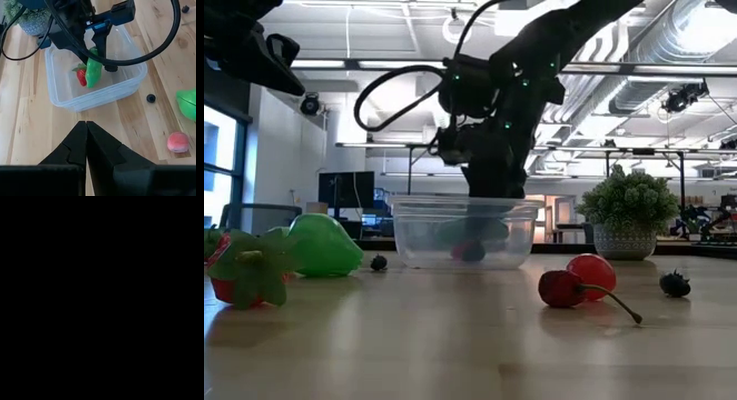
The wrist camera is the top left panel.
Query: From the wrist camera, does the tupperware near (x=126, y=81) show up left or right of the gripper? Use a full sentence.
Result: The side of the gripper that the tupperware near (x=126, y=81) is on is the right.
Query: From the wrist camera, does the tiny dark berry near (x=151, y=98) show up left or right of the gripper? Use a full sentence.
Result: The side of the gripper that the tiny dark berry near (x=151, y=98) is on is the right.
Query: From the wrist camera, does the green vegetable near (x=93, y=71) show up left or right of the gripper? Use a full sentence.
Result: The side of the gripper that the green vegetable near (x=93, y=71) is on is the right.
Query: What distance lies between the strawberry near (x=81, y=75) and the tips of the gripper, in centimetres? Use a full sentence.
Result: The gap from the gripper tips to the strawberry near (x=81, y=75) is around 26.3 centimetres.
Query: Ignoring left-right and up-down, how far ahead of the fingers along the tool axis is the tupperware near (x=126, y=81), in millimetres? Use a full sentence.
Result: The approach depth from the fingertips to the tupperware near (x=126, y=81) is about 174 millimetres.
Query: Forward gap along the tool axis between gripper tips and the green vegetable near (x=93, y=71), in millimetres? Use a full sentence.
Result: In the gripper's forward direction, the gap from the tips to the green vegetable near (x=93, y=71) measures 234 millimetres.
